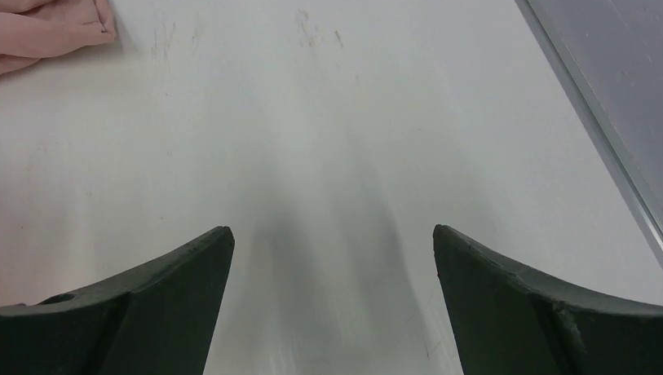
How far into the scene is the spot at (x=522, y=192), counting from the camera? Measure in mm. 213 mm
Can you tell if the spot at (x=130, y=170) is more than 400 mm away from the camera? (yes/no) No
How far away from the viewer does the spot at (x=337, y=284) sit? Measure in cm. 17.9 cm
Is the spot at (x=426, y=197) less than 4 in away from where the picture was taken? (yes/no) No
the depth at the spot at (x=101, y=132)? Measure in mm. 193 mm
